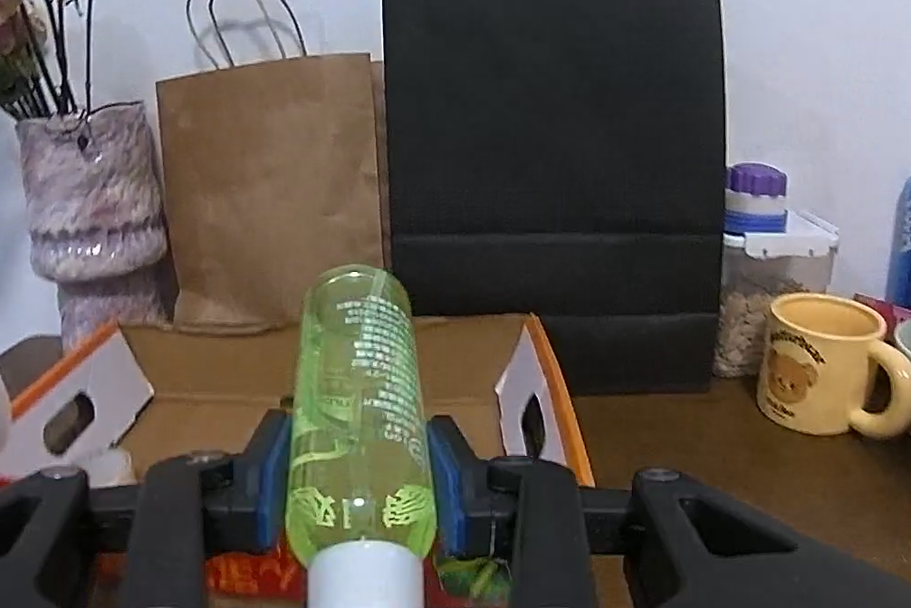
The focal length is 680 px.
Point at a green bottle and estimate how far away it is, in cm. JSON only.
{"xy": [360, 492], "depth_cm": 10.9}
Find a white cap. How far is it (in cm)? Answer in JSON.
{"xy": [360, 574], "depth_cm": 9.7}
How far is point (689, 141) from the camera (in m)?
0.439
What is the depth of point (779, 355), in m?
0.414
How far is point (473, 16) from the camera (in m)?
0.456
